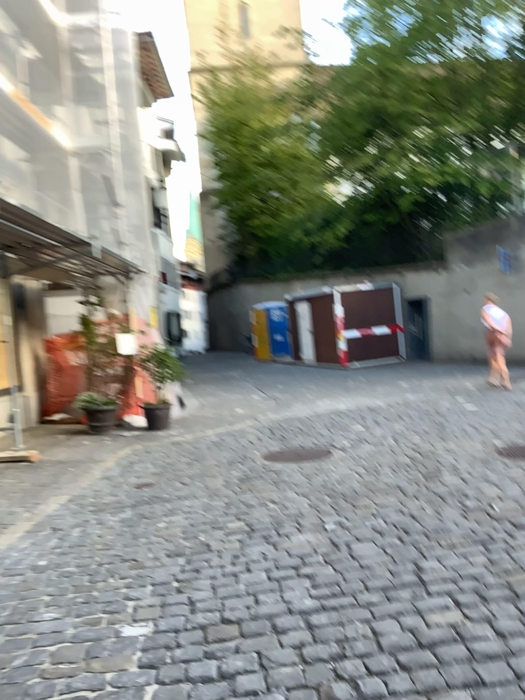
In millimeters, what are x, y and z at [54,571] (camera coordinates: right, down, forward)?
(-1190, 1320, 3373)

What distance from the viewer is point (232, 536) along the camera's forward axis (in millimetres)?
3660

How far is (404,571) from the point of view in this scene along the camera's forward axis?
296 cm

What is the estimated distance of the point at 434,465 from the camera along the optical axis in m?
4.82

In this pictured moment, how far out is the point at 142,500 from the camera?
15.0 feet

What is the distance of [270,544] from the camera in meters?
3.48

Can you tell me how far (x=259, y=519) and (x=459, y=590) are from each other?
59.9 inches

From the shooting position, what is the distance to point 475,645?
7.44ft

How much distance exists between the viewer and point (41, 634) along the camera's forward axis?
8.76 feet

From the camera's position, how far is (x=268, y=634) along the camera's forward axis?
2.50 meters

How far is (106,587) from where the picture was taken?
121 inches

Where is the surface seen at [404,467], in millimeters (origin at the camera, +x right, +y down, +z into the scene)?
(1180, 1031, 4820)

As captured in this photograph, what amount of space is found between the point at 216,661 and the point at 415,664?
776 mm

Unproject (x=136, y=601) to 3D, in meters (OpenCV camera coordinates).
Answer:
(-0.62, 1.28, 2.90)
